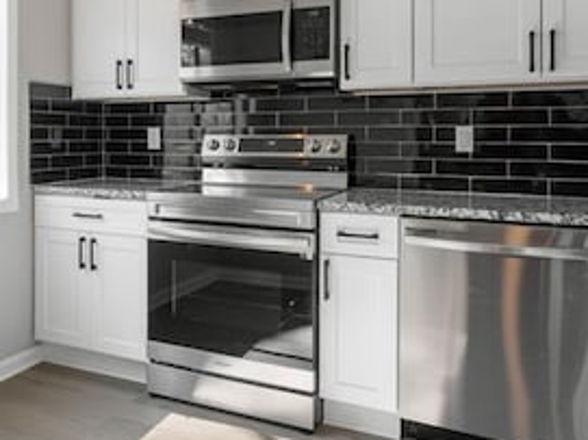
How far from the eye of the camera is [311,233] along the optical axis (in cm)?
265

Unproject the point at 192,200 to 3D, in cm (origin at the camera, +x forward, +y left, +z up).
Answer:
(279, 47, 9)

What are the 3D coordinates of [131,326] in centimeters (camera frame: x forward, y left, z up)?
(299, 80, -51)

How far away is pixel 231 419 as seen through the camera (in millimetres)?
2791

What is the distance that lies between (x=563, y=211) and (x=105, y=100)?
7.70 ft

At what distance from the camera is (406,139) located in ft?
10.3

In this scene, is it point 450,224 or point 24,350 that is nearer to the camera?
point 450,224

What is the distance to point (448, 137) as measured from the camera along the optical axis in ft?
10.1

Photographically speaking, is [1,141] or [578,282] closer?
[578,282]

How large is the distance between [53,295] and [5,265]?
0.31 m

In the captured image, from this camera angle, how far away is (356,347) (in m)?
2.68

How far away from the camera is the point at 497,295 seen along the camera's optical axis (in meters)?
2.49

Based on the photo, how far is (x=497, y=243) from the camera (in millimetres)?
2458

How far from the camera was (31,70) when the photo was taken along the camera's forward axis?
2.99 m

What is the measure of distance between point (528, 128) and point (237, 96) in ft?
4.58

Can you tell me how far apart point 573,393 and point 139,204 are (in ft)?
6.11

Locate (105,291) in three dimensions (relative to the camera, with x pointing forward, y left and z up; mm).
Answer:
(3028, 950, -356)

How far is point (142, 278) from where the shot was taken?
2.96 meters

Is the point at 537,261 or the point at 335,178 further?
the point at 335,178

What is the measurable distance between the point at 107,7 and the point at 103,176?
1063 mm

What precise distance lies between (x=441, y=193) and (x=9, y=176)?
208cm
